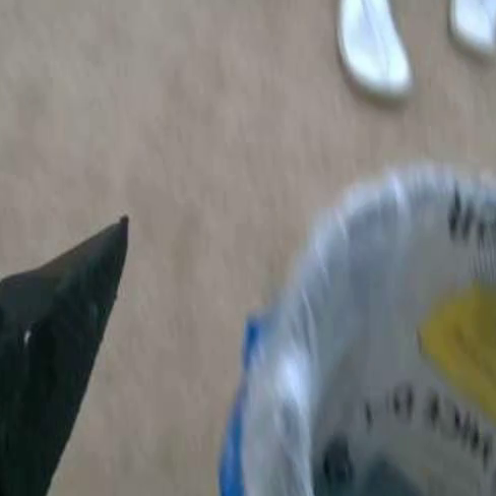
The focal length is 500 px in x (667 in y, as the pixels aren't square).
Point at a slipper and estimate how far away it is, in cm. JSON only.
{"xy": [371, 48], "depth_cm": 62.5}
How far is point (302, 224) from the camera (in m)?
0.51
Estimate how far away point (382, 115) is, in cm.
60.0
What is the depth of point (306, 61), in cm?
61.5
